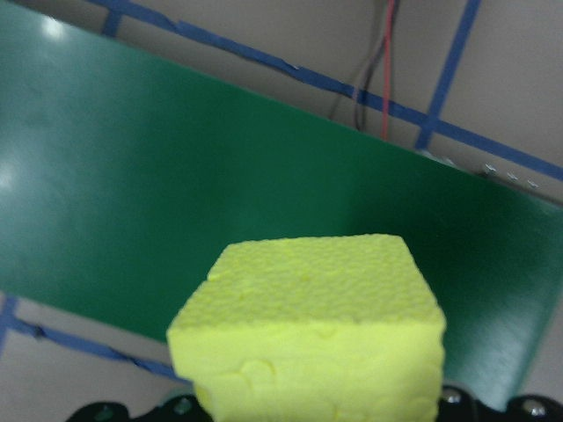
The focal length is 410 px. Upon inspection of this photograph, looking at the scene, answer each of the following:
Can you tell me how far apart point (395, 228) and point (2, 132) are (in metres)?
0.219

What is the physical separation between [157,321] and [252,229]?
7.2 cm

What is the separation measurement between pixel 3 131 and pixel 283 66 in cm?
17.4

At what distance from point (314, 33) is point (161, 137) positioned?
13.8 cm

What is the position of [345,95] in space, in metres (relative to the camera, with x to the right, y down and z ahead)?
(0.043, -0.082, 0.289)

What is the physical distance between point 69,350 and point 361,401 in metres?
0.256

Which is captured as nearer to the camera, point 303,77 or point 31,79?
point 31,79

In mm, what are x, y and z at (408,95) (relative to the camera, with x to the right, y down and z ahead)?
(89, -83, 292)

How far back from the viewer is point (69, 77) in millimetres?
215

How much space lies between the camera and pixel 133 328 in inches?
8.79

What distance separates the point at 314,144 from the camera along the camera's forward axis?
0.224 m

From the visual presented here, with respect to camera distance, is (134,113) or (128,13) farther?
(128,13)

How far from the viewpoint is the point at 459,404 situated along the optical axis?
10.6 centimetres

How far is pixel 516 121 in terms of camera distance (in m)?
0.298

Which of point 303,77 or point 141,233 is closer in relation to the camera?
point 141,233

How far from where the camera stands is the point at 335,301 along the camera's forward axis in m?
0.109

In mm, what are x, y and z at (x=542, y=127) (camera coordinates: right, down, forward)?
(190, -62, 300)

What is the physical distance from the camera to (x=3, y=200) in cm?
21.7

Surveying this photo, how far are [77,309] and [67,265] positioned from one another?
0.024 metres

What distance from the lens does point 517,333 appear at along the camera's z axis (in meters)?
0.240

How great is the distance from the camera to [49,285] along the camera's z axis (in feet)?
0.722
